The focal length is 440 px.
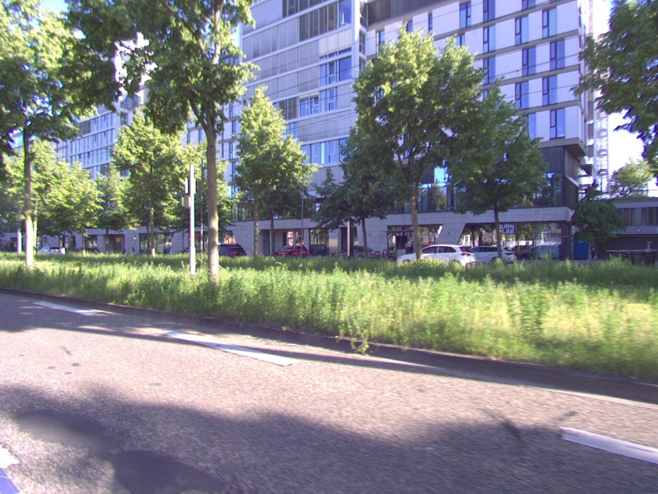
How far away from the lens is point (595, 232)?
37.1 m

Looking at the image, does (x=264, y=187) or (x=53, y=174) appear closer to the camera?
(x=264, y=187)

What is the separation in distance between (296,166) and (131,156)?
1271cm

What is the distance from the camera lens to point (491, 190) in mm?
28289

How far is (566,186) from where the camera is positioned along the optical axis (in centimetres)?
3875

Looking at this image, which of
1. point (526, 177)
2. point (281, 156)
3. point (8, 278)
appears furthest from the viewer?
point (526, 177)

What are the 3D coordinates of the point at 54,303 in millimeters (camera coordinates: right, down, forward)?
(-6855, 1352, 10944)

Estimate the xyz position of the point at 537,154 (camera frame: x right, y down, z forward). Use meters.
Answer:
(12.18, -5.27, 25.69)

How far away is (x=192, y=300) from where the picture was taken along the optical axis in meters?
8.12

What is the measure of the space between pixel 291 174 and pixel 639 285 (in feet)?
51.8

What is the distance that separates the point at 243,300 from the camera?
7941 millimetres

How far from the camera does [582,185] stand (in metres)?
41.8

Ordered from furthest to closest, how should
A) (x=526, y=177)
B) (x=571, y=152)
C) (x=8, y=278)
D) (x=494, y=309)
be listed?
1. (x=571, y=152)
2. (x=526, y=177)
3. (x=8, y=278)
4. (x=494, y=309)

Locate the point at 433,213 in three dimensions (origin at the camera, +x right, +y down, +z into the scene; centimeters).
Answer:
(1065, -339, 4501)

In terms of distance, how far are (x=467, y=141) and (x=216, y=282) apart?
1182 cm

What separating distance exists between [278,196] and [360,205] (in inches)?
335

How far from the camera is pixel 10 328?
25.5ft

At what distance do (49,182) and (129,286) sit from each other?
3958cm

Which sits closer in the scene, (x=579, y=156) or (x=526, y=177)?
(x=526, y=177)

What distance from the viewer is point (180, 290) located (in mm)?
9035

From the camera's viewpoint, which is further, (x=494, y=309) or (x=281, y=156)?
(x=281, y=156)

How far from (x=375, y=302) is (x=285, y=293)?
163 centimetres

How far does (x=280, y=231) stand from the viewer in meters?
59.6
